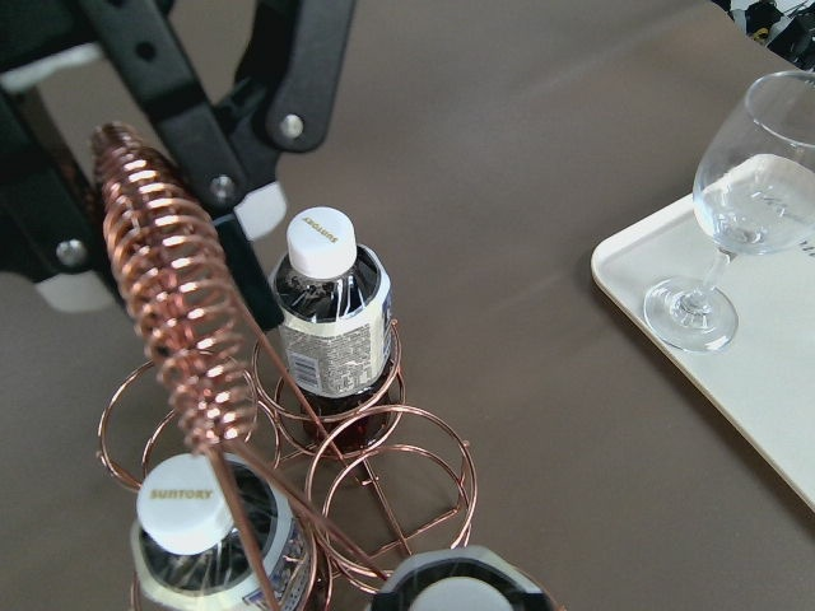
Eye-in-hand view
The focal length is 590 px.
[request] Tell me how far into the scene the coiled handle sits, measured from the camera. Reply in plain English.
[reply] 10.9 centimetres or so.
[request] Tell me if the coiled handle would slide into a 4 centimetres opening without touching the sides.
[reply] Yes.
